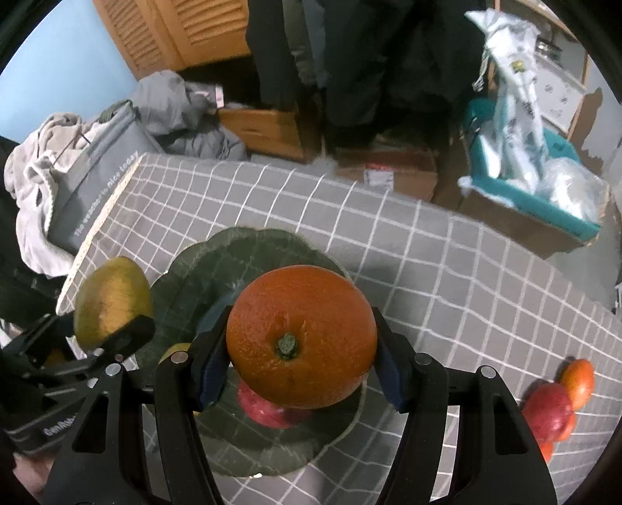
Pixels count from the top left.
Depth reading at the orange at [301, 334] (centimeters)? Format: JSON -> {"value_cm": 7.8}
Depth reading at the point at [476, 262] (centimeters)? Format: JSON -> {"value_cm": 20.0}
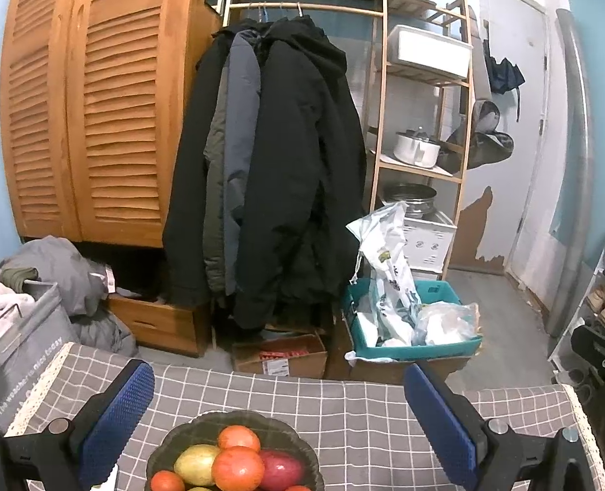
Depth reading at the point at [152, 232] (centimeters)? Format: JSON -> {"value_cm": 76.0}
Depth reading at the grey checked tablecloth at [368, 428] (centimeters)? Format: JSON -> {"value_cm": 41.1}
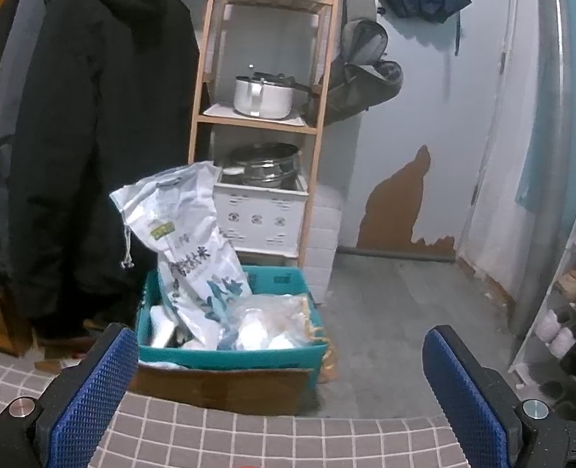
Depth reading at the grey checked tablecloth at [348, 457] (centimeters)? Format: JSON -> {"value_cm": 44.3}
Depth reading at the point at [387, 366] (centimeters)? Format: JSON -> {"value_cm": 116.4}
